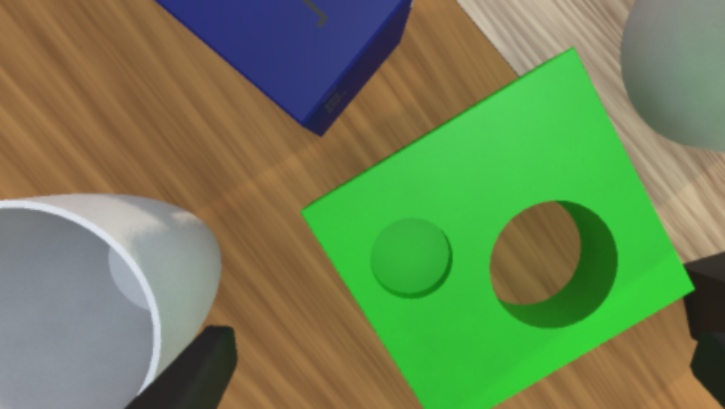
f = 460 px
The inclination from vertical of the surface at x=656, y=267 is 90 deg.
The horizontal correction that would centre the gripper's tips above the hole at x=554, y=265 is 4.3 centimeters.
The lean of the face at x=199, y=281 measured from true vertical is 4 deg.
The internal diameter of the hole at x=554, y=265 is 4.5 centimeters.
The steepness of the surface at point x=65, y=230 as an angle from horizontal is 82 deg.
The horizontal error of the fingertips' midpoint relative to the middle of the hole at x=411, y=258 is 1.1 centimeters.
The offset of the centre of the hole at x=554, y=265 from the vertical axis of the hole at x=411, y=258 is 4.9 centimeters.
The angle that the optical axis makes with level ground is 85 deg.
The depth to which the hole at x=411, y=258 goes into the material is 0.7 centimeters.
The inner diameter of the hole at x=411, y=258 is 2.8 centimeters.
